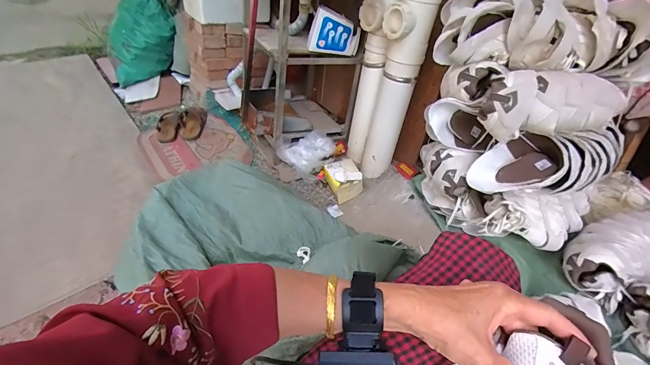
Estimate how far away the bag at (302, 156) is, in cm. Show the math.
Endpoints: (323, 131), (292, 168)
Actual size ≈ 18.6 cm
Size in pixels = √((323 − 292)² + (168 − 131)²) = 48 px
Focal length ≈ 320 px
Distance = focal length × actual size / size in pixels = 320 × 18.6 / 48 = 124.0 cm
